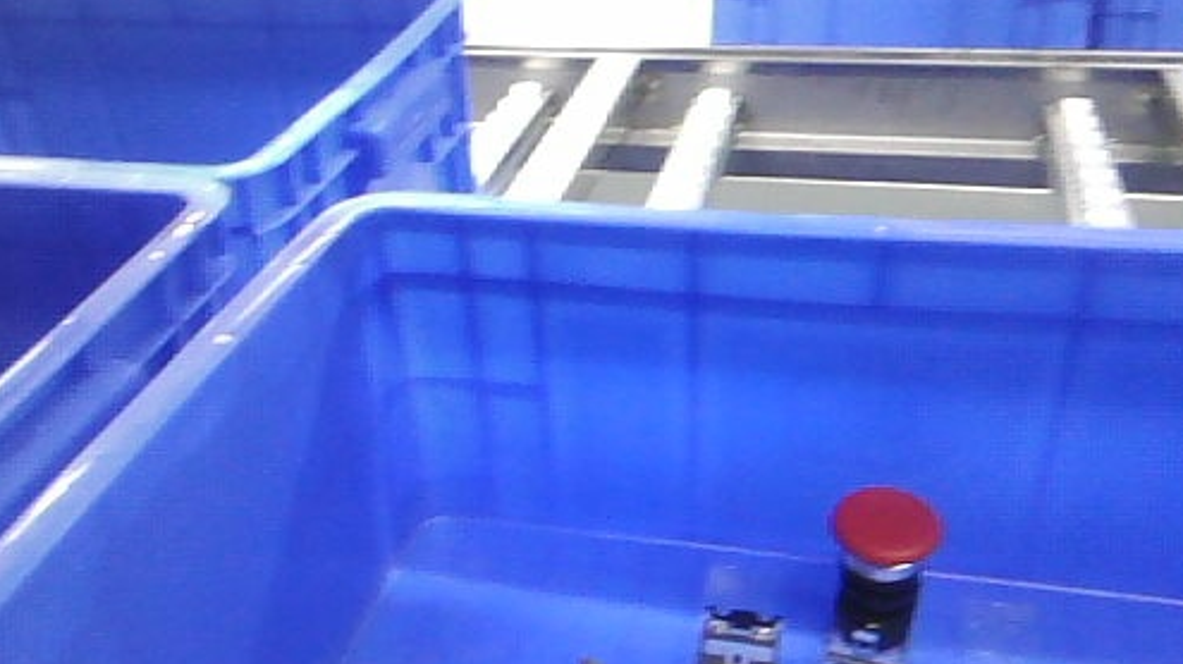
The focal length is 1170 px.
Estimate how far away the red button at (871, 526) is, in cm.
40.4
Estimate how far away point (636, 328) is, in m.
0.465
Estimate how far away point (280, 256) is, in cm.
42.8
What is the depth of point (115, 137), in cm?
84.6
